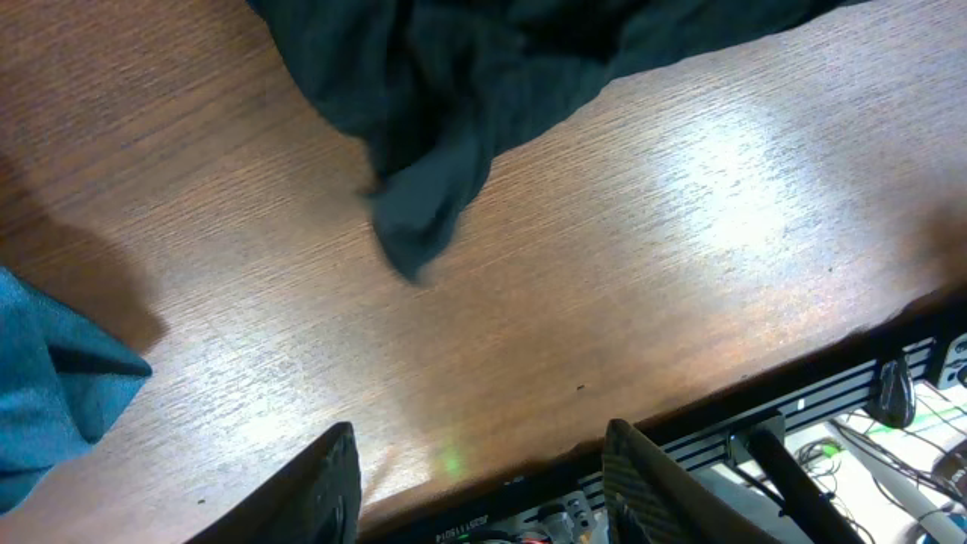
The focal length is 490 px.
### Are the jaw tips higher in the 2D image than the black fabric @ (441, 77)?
No.

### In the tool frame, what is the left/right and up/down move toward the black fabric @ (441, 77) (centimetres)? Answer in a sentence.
To aim the arm at the black fabric @ (441, 77), jog it 1.8 centimeters left and 5.4 centimeters up.

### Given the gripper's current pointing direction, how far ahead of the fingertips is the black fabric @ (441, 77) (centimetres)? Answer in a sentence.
The remaining forward travel before the fingers are even with the black fabric @ (441, 77) is 16.0 centimeters.

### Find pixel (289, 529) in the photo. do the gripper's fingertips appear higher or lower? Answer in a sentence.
The gripper's fingertips are higher in the photo.

